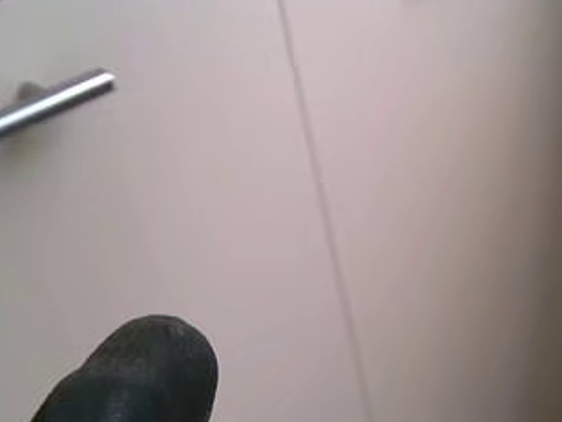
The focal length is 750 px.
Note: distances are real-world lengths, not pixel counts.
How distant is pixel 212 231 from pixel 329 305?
12.8 centimetres

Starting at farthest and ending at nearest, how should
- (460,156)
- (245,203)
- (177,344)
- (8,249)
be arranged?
(460,156) > (245,203) > (8,249) > (177,344)

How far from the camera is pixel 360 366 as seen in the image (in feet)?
1.870

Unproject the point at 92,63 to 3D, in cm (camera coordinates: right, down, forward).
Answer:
(-8.4, -6.6, 35.3)

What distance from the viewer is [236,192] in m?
0.438

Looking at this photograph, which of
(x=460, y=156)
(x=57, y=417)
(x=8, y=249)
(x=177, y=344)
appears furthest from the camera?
(x=460, y=156)

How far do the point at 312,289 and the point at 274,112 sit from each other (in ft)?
0.431

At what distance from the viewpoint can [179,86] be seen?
15.34 inches

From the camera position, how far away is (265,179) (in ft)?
1.476

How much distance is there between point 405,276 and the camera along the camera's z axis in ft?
1.875

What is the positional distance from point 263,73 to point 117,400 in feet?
1.193

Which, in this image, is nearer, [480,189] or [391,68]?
[391,68]

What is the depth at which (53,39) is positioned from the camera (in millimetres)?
337

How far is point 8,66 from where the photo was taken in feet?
1.074

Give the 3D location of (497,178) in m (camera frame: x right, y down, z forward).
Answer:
(0.182, -0.027, 0.616)

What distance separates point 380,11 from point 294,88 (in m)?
0.080

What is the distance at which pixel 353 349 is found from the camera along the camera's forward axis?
55.7 cm

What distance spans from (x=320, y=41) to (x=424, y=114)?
0.117 meters

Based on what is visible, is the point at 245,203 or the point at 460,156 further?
the point at 460,156

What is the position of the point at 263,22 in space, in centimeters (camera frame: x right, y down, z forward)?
(-0.8, -10.1, 41.6)

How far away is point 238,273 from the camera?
45.7 centimetres

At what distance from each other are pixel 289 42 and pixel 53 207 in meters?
0.163

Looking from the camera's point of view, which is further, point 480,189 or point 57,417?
point 480,189
